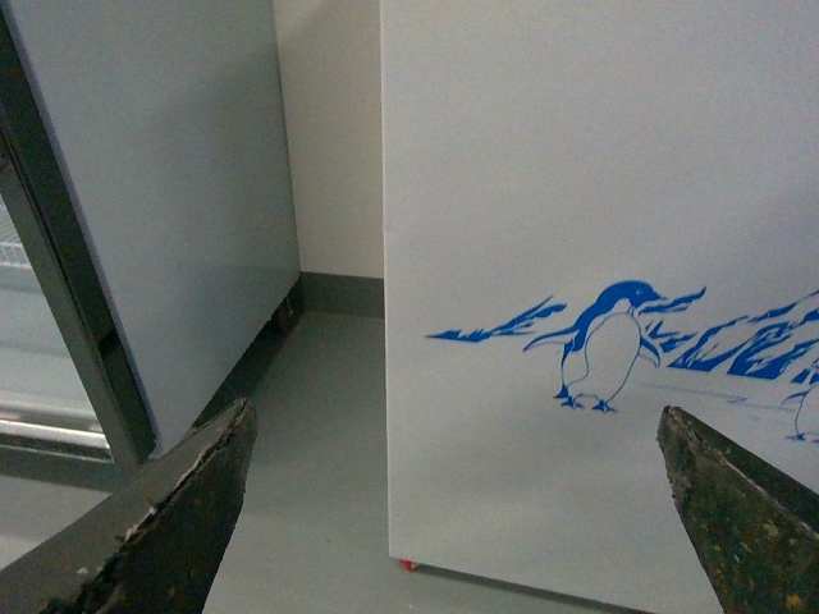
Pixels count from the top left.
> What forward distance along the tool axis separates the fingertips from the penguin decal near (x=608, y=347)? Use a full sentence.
Measured along the approach axis, the fingertips are short of the penguin decal near (x=608, y=347) by 25.7 cm.
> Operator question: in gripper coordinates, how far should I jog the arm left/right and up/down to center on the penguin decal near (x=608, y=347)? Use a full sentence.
The in-plane displacement from the gripper axis to the penguin decal near (x=608, y=347) amounts to 14.9 cm to the right and 15.4 cm down.
